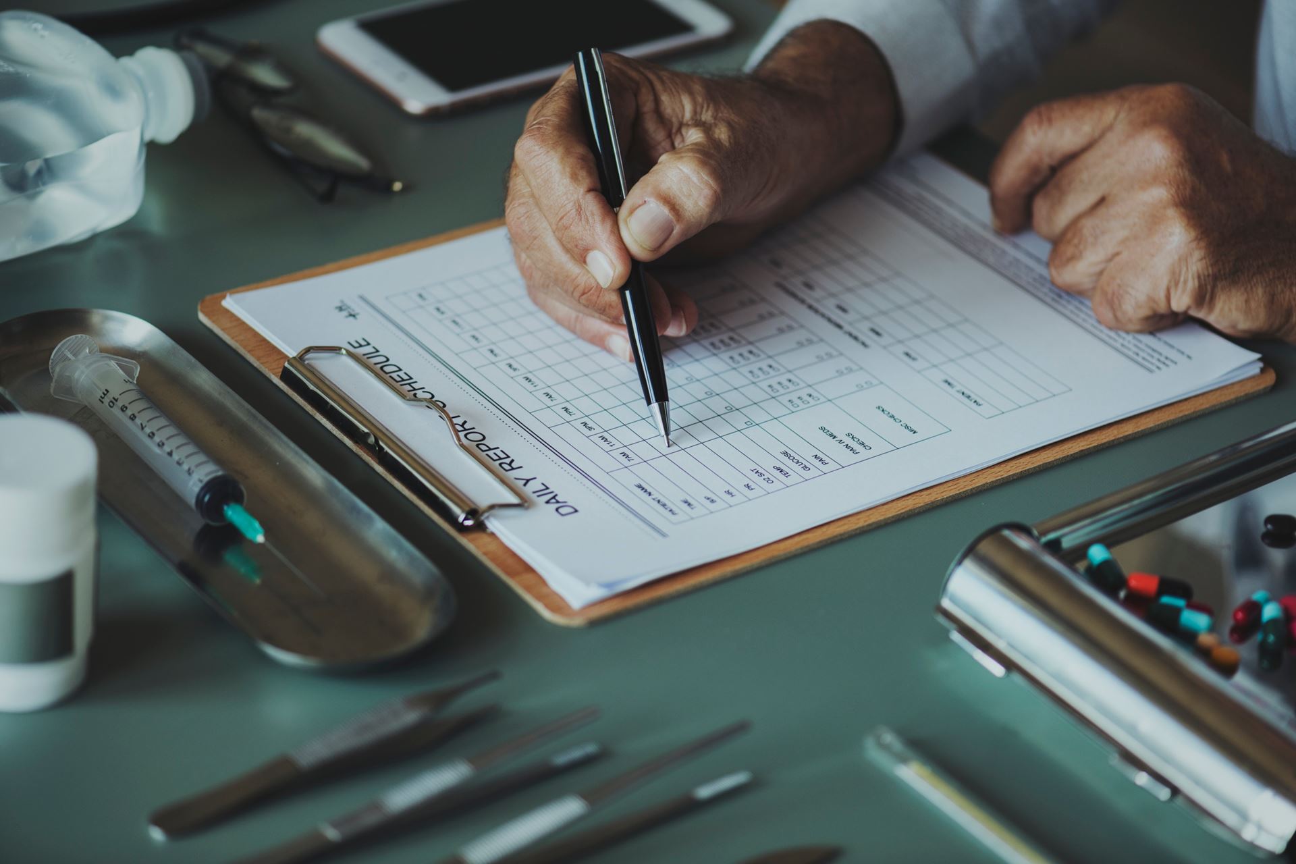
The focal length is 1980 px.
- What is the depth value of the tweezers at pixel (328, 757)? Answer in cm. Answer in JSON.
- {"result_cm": 54.8}
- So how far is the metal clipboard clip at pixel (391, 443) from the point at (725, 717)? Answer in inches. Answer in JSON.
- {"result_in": 5.8}
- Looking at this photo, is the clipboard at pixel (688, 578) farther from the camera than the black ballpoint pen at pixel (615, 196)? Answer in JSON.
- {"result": false}
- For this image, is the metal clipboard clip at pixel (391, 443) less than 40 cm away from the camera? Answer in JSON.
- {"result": false}
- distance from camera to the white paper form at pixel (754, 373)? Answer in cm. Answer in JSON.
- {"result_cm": 72.5}
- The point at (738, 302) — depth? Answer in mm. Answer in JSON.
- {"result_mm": 774}
